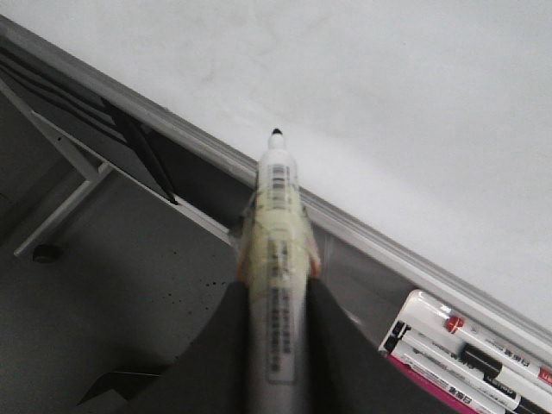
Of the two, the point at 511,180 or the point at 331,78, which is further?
the point at 331,78

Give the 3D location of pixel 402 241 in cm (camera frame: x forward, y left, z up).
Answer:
(27.2, -7.9, -2.8)

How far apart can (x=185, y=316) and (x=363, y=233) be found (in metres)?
0.910

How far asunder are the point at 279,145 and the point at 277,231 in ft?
0.148

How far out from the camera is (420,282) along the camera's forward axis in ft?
0.895

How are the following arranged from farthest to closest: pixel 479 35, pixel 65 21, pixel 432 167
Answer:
pixel 65 21, pixel 432 167, pixel 479 35

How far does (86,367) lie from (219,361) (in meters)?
1.170

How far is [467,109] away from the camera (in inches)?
8.46

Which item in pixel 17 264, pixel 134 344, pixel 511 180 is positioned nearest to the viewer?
pixel 511 180

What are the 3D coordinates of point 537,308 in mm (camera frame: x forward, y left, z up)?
(242, -147, -63)

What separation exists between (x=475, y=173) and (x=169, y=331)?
100.1cm

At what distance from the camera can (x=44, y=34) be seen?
39.0 cm

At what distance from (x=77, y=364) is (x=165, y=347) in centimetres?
23.0

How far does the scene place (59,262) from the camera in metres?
1.202

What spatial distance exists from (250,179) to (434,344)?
0.237 metres

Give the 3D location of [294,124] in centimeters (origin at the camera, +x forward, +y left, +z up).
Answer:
(27.8, -1.0, 4.8)

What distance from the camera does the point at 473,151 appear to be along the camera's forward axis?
22.2 cm

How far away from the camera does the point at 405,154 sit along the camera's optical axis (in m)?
0.244

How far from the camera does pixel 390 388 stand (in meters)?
0.068

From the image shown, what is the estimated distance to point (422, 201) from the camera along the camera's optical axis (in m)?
0.251

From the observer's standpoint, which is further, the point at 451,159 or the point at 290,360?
the point at 451,159

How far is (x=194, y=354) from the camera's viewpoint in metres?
0.078

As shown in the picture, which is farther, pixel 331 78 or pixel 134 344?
pixel 134 344
